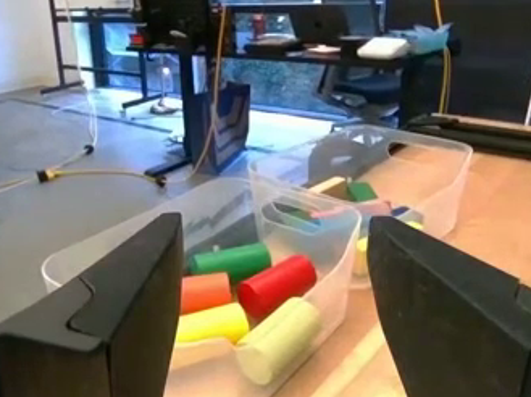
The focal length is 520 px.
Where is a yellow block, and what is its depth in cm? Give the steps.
Position in the image: (273, 346)
Opposite edges: (243, 372), (317, 310)
Span in the image = sqrt((317 - 243)^2 + (372 - 310)^2) = 97 px
True span ≈ 6.5 cm
Distance = focal length * true span / span in the image = 520 * 6.5 / 97 = 34.8 cm
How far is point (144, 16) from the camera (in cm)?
261.3
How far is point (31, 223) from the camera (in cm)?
253.6
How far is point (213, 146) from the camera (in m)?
3.039
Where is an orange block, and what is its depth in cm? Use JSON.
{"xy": [205, 292], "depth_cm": 37.6}
